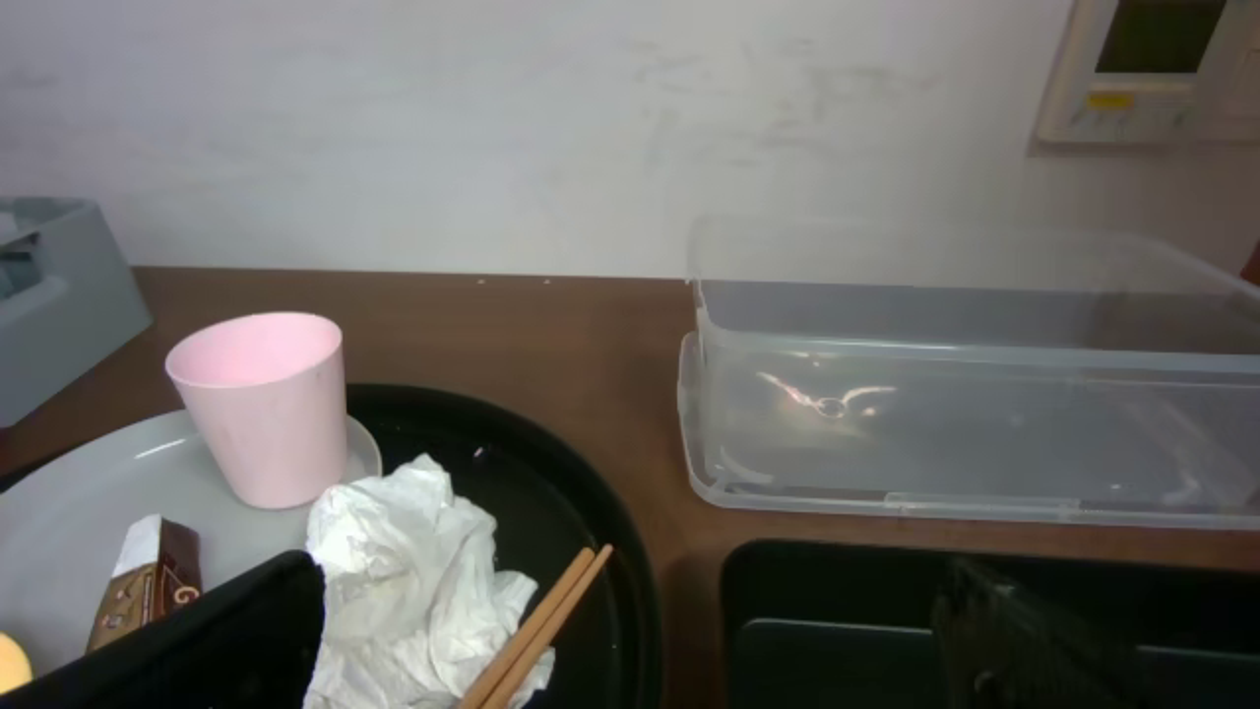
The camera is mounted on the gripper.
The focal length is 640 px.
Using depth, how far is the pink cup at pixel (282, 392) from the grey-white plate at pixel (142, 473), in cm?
14 centimeters
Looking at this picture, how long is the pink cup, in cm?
10 centimeters
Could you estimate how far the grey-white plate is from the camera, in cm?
35 centimeters
